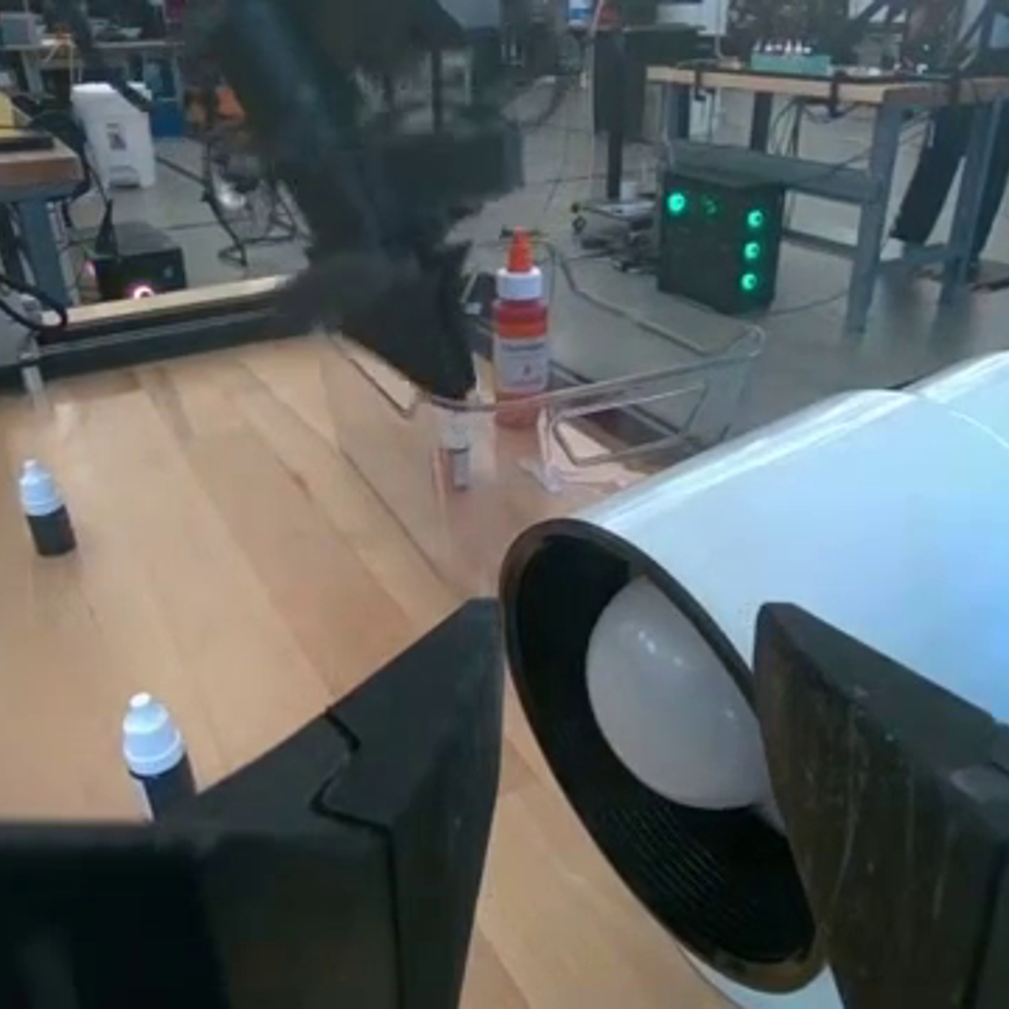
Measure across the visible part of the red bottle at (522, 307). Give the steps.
True size ≈ 11.1 cm
Edges: (522, 234), (522, 424)
Size in the image = 424 − 234 = 190 px
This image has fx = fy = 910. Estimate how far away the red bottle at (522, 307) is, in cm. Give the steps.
Depth = focal length × true size / size in the image = 910 × 11.1 / 190 = 53.2 cm
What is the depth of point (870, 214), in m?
3.201
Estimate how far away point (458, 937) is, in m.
0.079
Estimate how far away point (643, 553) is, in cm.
16.5
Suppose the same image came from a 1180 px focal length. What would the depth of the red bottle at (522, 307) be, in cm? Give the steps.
Depth = focal length × true size / size in the image = 1180 × 11.1 / 190 = 68.9 cm
